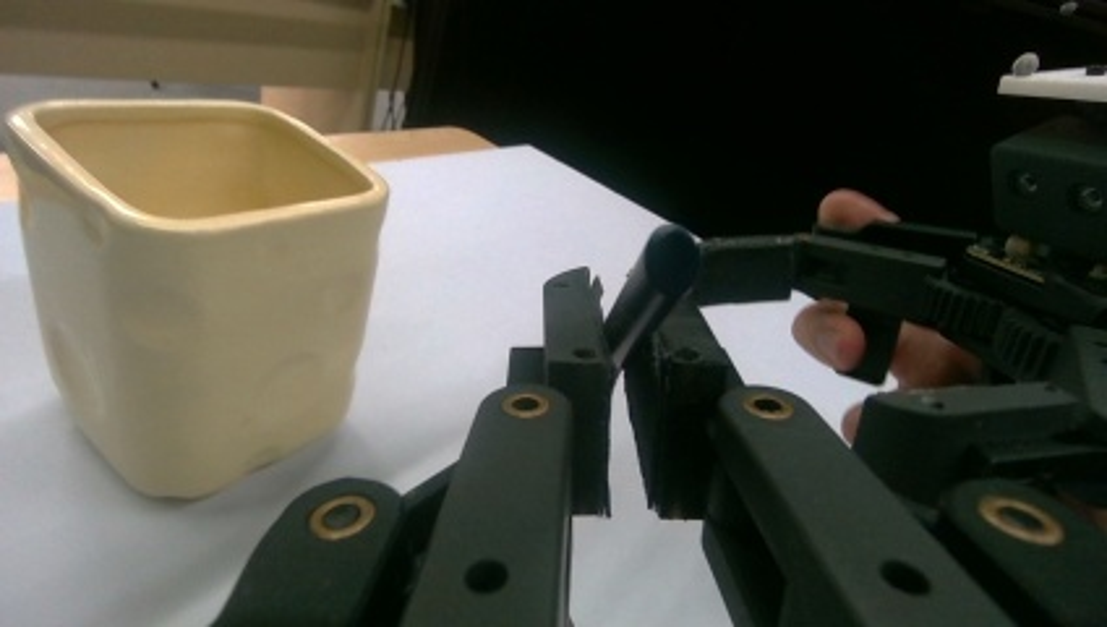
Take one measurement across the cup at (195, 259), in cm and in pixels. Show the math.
Real span ≈ 13.8 cm
Edge pixels: (195, 100), (195, 497)
Span in pixels = 497 - 100 = 397 px
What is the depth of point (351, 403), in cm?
23.7
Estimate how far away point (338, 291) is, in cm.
18.9
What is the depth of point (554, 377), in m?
0.08
